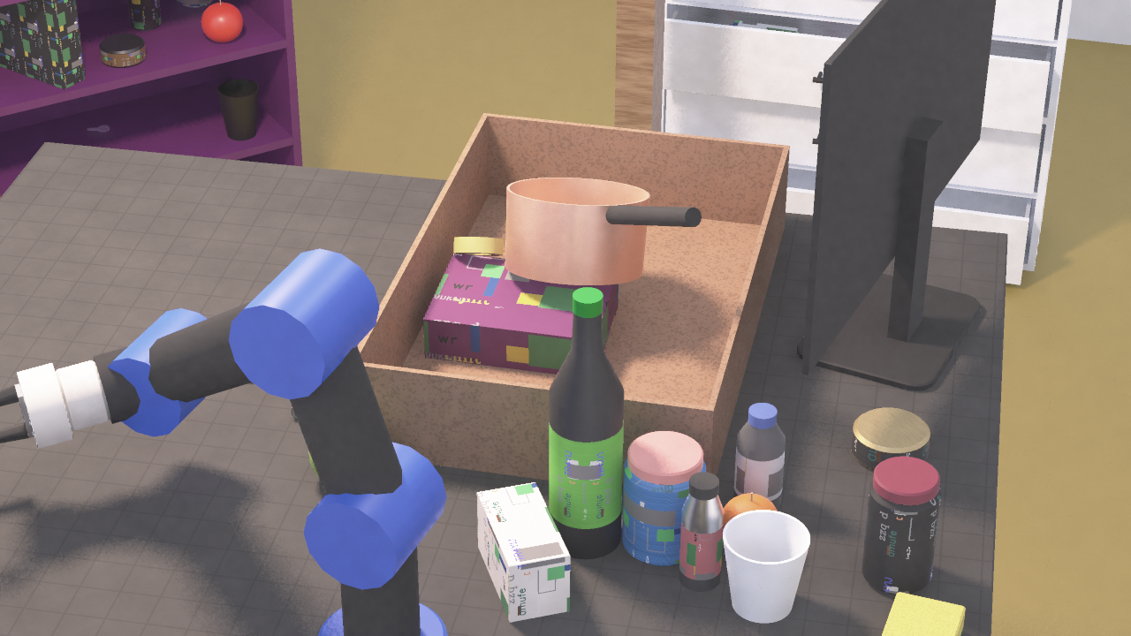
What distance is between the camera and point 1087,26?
17.617 feet

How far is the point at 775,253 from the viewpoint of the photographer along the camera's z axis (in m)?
2.858

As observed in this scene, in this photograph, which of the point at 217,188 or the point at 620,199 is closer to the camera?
the point at 620,199

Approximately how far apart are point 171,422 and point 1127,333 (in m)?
2.446

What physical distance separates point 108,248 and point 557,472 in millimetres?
845

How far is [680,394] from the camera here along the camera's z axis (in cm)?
261.2

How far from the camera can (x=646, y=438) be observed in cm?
233.8

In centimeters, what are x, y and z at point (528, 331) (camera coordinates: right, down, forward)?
(-4.2, 1.6, 261.9)

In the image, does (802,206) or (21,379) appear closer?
(21,379)

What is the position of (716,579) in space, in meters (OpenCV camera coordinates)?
(0.154, 0.267, 2.318)

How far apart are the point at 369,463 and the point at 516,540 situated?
0.258 metres

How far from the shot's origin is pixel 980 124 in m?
2.872

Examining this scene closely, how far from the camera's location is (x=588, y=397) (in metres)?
2.259

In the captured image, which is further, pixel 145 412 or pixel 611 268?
pixel 611 268

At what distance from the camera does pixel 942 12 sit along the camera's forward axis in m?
2.570

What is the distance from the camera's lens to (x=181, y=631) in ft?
7.427

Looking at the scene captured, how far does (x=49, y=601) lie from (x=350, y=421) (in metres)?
0.460
